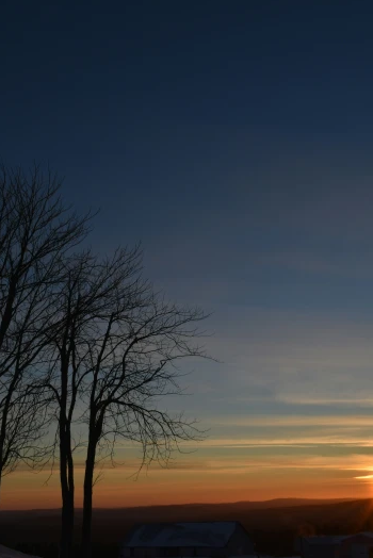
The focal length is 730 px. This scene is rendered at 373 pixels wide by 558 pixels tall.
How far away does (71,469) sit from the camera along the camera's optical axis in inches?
964

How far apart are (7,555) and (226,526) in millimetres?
41772

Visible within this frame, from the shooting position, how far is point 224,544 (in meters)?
75.7

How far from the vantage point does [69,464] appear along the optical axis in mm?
24421

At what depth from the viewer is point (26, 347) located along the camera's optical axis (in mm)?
19497

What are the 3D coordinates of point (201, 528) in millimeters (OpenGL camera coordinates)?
(1615, -26806, -79648)

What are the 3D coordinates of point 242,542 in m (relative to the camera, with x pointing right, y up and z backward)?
(5.96, -28.33, -79.99)

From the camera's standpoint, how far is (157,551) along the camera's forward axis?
253ft

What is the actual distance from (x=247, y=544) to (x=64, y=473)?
6288 cm

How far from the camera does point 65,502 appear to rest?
24.1m

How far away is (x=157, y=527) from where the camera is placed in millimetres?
81415

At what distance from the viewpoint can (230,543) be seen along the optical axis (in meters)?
77.0

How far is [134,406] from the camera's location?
24352 millimetres

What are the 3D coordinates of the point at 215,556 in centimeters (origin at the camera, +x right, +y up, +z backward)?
(288, -2769, -7429)
